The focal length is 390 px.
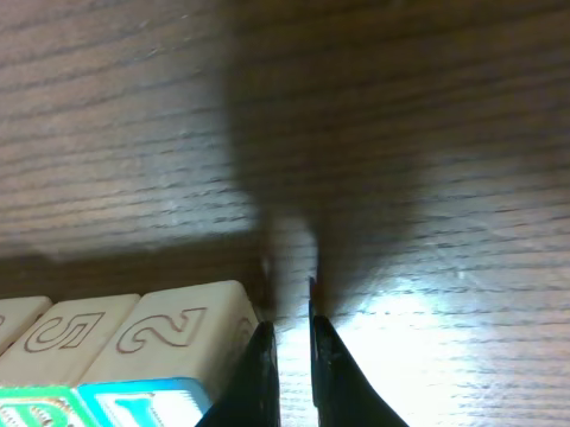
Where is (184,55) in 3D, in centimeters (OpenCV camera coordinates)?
(-1.9, -3.1, 7.4)

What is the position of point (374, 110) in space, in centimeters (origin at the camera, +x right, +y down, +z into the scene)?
(1.7, -2.0, 7.3)

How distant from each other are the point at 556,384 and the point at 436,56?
0.284 feet

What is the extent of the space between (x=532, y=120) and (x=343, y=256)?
0.150 ft

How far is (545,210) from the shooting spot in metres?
0.077

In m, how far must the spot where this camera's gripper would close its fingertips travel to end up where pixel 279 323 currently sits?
0.009

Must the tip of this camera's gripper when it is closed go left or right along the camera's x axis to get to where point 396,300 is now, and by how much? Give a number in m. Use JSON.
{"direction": "right", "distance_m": 0.027}

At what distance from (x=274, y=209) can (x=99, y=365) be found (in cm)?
5.1

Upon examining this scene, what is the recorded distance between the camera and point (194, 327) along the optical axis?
86 mm

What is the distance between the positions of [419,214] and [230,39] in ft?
0.168

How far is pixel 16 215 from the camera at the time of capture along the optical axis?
0.100 m

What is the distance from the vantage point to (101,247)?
100mm

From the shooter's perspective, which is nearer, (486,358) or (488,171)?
(488,171)

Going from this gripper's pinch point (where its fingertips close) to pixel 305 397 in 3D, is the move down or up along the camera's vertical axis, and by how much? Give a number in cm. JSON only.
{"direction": "down", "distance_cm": 2.0}

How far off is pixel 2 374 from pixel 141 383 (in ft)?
0.128

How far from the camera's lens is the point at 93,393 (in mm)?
80

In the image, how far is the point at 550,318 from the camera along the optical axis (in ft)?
0.287

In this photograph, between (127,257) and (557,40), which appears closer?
(557,40)

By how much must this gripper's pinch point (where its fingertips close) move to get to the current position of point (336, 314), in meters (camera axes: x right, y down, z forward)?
(0.014, -0.009, 0.002)

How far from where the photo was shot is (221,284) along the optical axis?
9.7cm

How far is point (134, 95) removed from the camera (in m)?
0.080

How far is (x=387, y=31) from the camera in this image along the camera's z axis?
0.067m

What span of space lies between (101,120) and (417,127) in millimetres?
66

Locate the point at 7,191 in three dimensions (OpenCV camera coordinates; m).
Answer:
(-0.071, -0.006, 0.097)
